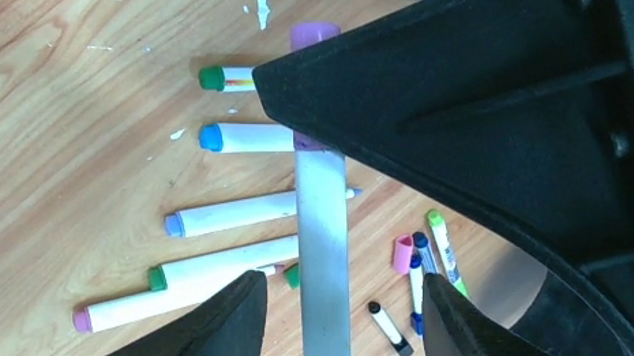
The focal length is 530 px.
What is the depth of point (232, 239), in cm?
28.8
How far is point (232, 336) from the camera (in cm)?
11.3
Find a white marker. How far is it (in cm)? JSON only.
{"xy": [225, 216], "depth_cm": 26.3}
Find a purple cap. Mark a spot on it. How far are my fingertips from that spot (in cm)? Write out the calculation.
Where the fingertips would meet: at (342, 286), depth ≈ 14.9 cm
Purple cap: at (307, 34), depth ≈ 12.5 cm
Forward = object depth − fingertip depth = 12.5 − 14.9 = -2.4 cm
Right of the fingertips ≈ -0.7 cm
Down from the fingertips ≈ -6.2 cm
Distance = √(forward² + right² + down²) = √((-2.4)² + (-0.7)² + (-6.2)²) = 6.7 cm
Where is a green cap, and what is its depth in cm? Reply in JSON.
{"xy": [210, 77], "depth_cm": 21.4}
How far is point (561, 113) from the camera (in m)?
0.110
